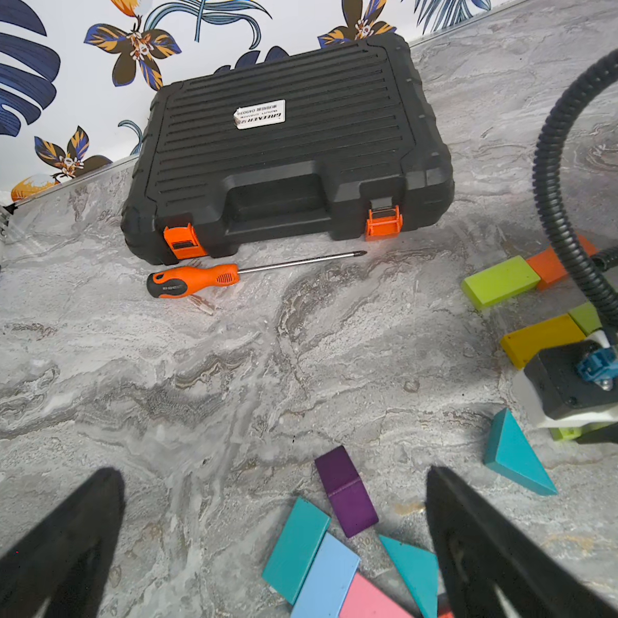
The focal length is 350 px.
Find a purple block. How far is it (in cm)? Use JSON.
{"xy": [347, 493], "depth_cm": 27.0}
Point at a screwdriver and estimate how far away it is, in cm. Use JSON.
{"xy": [194, 281], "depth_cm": 40.4}
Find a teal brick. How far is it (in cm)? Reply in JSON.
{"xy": [295, 550], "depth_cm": 26.8}
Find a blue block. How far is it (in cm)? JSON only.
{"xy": [326, 581], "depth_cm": 25.4}
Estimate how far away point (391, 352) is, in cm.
33.9
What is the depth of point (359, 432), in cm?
31.0
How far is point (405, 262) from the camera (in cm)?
38.1
